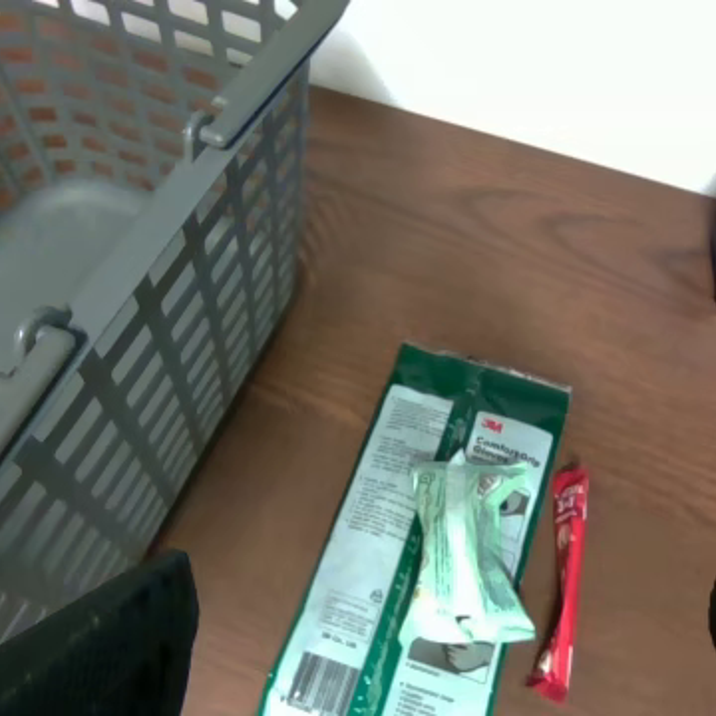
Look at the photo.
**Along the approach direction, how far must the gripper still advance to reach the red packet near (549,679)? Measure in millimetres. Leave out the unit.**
201

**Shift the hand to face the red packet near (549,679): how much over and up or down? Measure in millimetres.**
63 right, then 283 down

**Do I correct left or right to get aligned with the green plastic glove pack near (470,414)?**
right

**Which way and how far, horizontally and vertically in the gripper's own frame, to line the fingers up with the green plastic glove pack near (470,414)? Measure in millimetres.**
16 right, then 182 down

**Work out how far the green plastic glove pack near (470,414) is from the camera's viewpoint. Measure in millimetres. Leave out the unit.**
490

